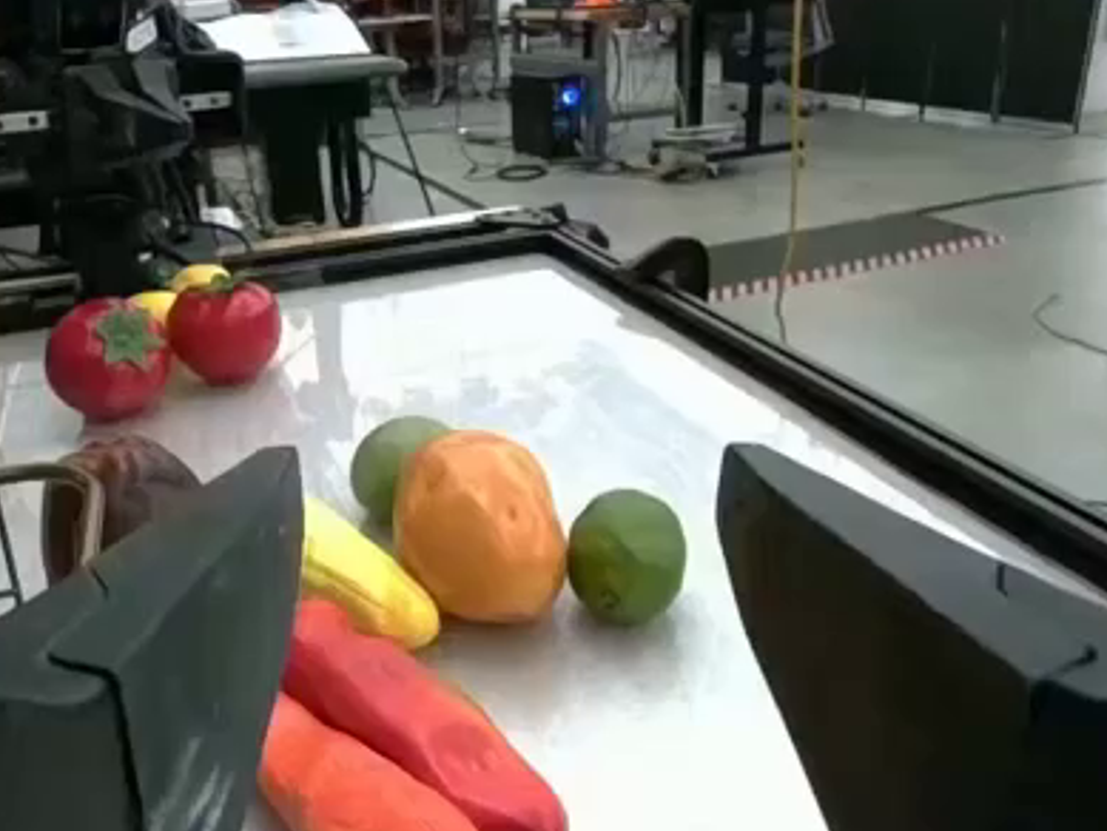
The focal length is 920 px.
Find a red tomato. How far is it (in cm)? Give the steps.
Position in the image: (109, 351)
Edges: (46, 360), (169, 360)
Span in the image = 169 - 46 = 123 px
True span ~ 6.8 cm
Depth = focal length * true span / span in the image = 920 * 6.8 / 123 = 50.9 cm
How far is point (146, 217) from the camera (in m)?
0.722
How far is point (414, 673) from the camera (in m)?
0.300
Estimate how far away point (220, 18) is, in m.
1.577
